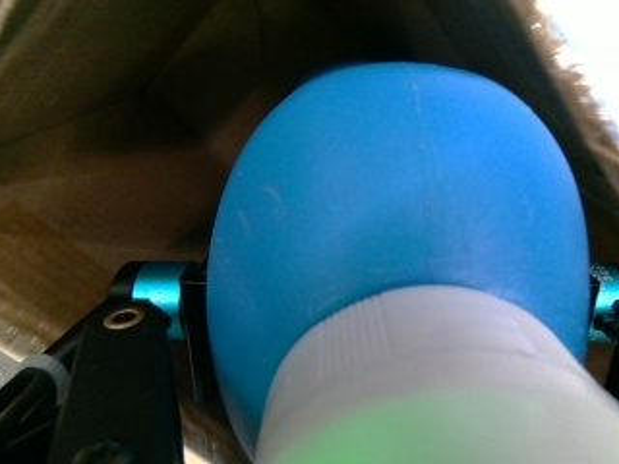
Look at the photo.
Checking: how far is the point at <550, 60> from my camera right now? Use inches. Round it. -> 2 in.
What's the depth to the spot @ <397, 242>? Use inches. Round it. -> 3 in.
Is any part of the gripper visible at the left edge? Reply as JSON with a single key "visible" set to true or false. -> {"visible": true}
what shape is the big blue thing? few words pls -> rounded, like an egg or dome
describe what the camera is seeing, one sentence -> A close-up of a smooth, rounded blue object with a whitish, green-tinted piece in front of it, black and teal gripper parts at the sides, and brown cardboard-like surfaces behind.
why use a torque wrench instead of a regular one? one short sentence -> It lets you tighten a bolt to a set torque so you don't over- or under-tighten it.
